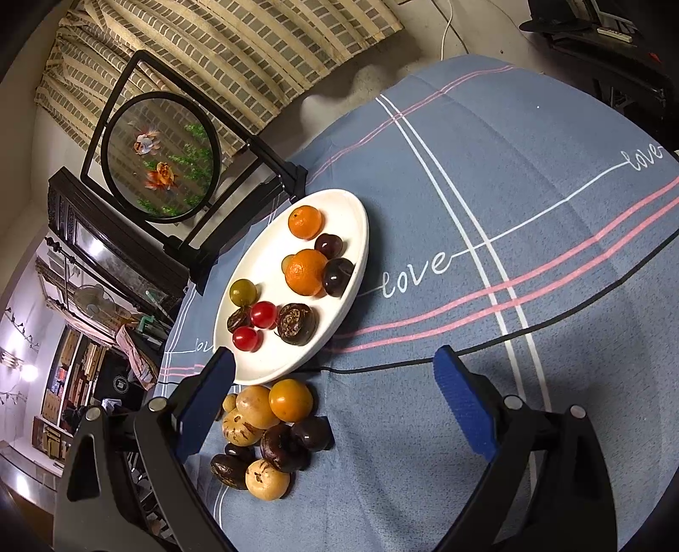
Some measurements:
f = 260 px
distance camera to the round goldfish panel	15 inches
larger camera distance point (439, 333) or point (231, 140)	Point (231, 140)
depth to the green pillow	Not visible
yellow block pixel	Not in the image
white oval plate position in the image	(255, 365)
